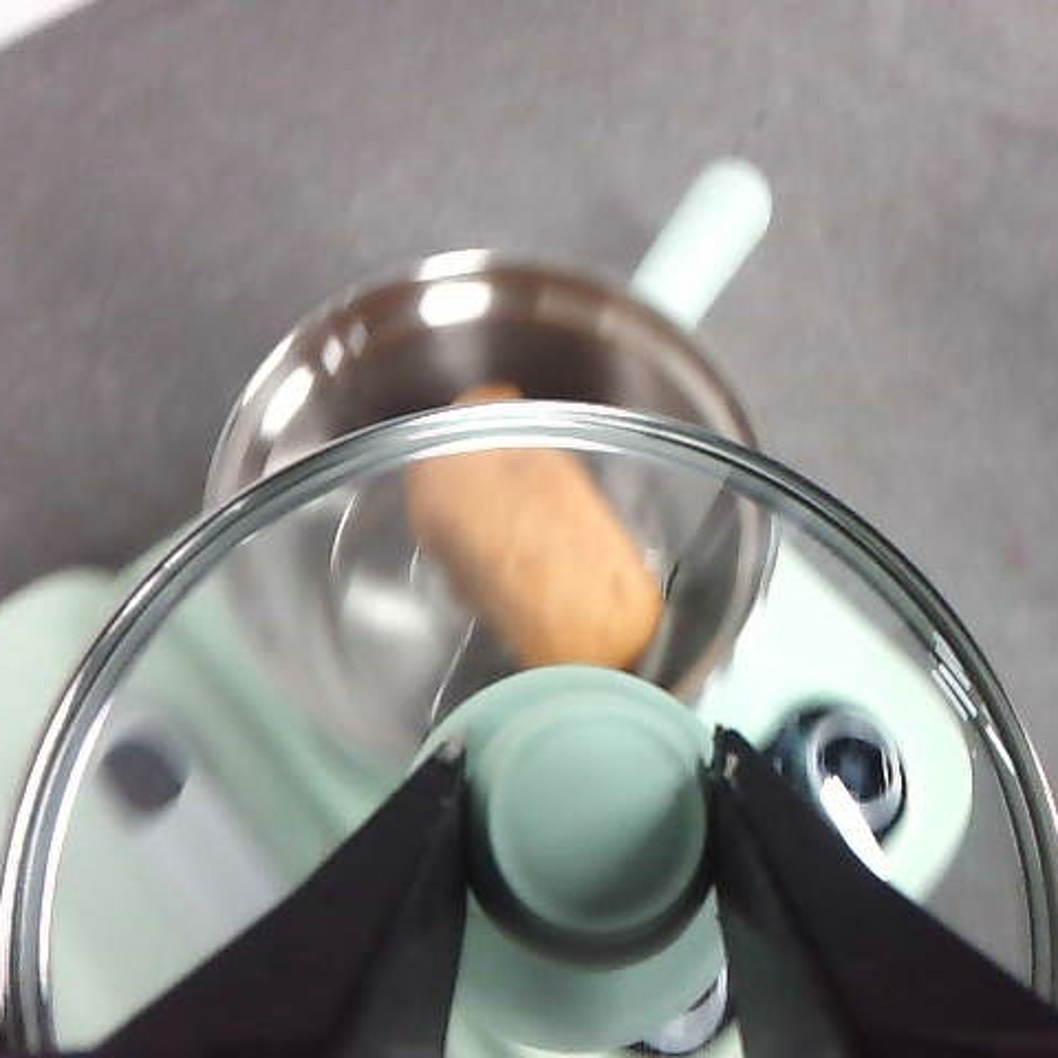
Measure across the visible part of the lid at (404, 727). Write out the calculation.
Real size: about 14.9 cm
Edge pixels: (49, 727), (1019, 727)
Size in the image = 1019 - 49 = 970 px
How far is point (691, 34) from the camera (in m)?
0.553
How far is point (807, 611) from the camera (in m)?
0.360
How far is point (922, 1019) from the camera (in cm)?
6.9
